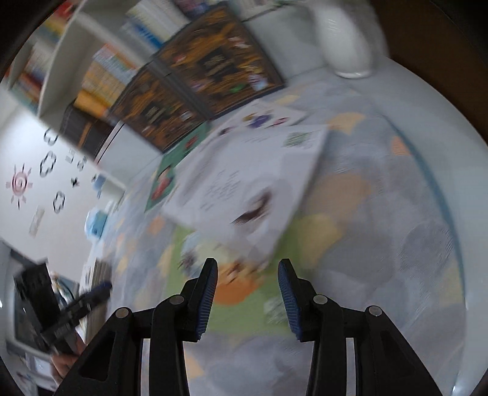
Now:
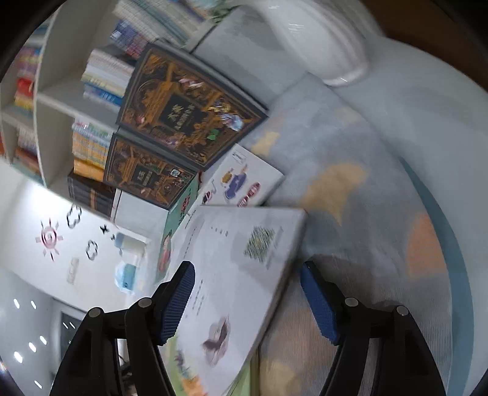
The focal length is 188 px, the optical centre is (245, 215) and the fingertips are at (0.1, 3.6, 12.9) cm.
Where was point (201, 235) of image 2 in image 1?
[230, 147]
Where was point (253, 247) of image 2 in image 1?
[291, 143]
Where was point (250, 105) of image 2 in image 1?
[276, 74]
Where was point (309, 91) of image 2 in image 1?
[323, 77]
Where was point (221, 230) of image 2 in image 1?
[256, 139]
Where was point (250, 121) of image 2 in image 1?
[272, 86]
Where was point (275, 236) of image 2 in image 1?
[310, 136]
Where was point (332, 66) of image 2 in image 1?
[346, 65]
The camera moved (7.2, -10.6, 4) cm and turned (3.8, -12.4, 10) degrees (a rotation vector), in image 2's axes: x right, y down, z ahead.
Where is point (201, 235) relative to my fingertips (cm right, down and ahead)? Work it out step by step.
Match in image 1: (230, 147)
Lens distortion: small
Corrected for the turn = (230, 147) rotated by (-3.8, 12.4, -10) degrees = (260, 161)
Parallax in y = 161 - 235 = -74 px
Pixels from centre = 161 - 215 = -54 px
Depth = (focal length · move down - pixels from centre · move ahead) / parallax = (188 · (-10.6) - (-54) · 4) / (-74) = (-1992.8 - (-216)) / (-74) = -1776.8 / (-74) = 24.0 cm
Right of the camera = (x - centre x) · depth / focal length = (201 - 245) · 24.0 / 188 = -5.6 cm
Down from the camera = (y - centre y) · depth / focal length = (235 - 215) · 24.0 / 188 = 2.6 cm
Offset = (right, down, depth) - fingertips = (-5.6, 2.6, 24.0) - (0.1, 3.6, 12.9) = (-5.7, -1.0, 11.1) cm
Between the fingers? no
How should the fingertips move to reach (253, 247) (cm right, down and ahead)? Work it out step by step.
Match in image 1: (291, 143)
Lens distortion: too large to triangulate
Depth by eye ≈ 15.0 cm
Right of the camera = (x - centre x) · depth / focal length = (253 - 245) · 15.0 / 188 = 0.6 cm
Down from the camera = (y - centre y) · depth / focal length = (247 - 215) · 15.0 / 188 = 2.6 cm
Offset = (right, down, depth) - fingertips = (0.6, 2.6, 15.0) - (0.1, 3.6, 12.9) = (0.5, -1.0, 2.1) cm
Between the fingers? no
